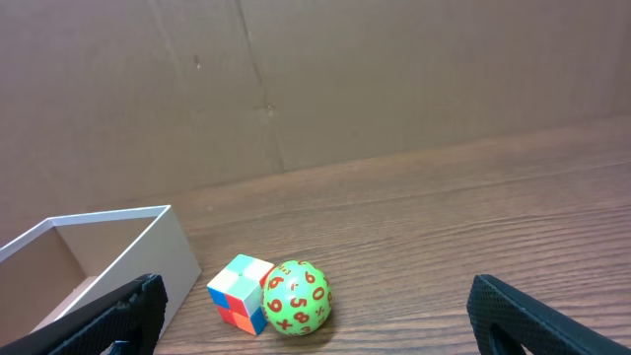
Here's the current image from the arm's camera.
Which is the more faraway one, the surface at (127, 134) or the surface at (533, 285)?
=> the surface at (127, 134)
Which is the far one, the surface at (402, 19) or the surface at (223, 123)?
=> the surface at (223, 123)
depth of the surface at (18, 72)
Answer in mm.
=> 576 mm
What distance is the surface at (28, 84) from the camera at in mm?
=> 584 mm
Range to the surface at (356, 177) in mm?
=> 565 mm
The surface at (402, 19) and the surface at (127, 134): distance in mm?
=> 548 mm
